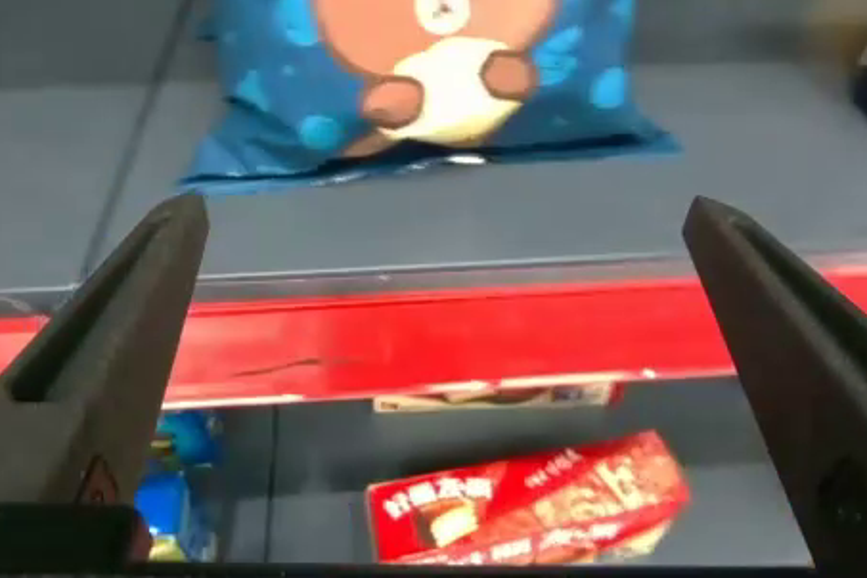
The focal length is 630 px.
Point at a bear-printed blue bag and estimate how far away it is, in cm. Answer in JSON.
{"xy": [429, 22], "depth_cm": 23.1}
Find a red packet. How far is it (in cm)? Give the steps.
Location: (534, 492)
Edges: (376, 544), (686, 484)
Span in the image = √((686 − 376)² + (544 − 484)²) = 316 px
Physical span ≈ 25.9 cm
Depth = focal length × physical span ÷ span in the image = 630 × 25.9 ÷ 316 = 51.6 cm
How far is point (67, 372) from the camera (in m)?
0.081
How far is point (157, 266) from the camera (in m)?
0.100
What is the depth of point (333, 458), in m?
0.643
